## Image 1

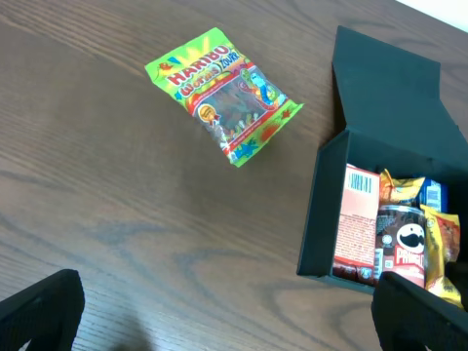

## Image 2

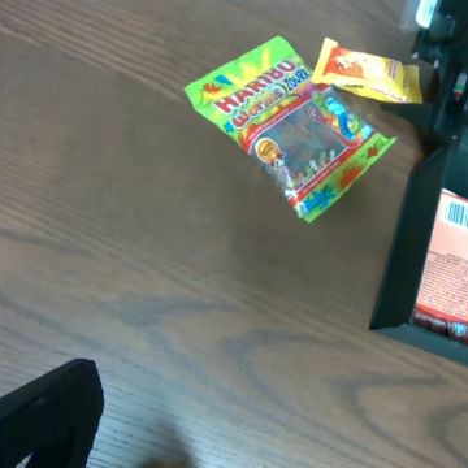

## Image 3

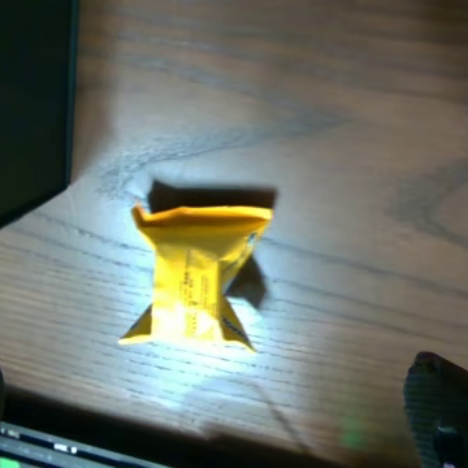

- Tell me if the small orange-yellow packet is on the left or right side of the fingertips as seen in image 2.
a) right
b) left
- a) right
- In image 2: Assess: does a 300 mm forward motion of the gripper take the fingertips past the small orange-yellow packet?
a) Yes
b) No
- b) No
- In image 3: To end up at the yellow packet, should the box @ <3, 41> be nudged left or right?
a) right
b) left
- a) right
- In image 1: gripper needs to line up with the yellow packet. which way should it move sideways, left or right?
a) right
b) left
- a) right
